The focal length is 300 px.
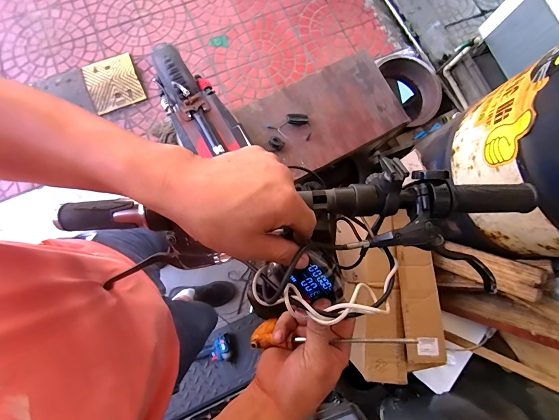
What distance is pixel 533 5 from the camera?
1.088 metres

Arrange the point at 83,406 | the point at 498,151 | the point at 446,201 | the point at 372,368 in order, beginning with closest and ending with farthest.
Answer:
1. the point at 83,406
2. the point at 446,201
3. the point at 498,151
4. the point at 372,368

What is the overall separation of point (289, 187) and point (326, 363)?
189mm

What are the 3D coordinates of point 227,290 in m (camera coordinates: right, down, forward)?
(-0.235, 0.363, 1.341)

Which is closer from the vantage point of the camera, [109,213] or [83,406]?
[83,406]

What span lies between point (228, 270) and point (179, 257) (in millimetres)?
1065

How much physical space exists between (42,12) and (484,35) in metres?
2.172

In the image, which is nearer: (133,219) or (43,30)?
(133,219)

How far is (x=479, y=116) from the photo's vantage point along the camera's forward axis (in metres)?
0.864

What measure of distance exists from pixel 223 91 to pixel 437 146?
103.5cm

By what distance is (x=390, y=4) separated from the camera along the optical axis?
1.651 m

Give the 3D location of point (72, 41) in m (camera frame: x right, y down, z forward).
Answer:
(-1.081, -0.880, 1.555)

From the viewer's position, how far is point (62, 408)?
0.232 meters

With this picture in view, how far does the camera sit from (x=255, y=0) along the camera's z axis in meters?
1.651

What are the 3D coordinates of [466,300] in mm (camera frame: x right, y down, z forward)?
(685, 331, 1092)

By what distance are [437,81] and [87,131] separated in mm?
1706

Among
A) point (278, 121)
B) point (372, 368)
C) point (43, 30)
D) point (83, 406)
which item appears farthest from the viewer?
point (43, 30)

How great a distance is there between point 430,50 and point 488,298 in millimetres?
1301

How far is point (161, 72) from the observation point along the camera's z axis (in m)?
1.047

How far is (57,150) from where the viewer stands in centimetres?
22.9

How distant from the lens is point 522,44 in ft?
3.848

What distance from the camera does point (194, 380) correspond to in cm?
123.2

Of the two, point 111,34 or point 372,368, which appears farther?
point 111,34
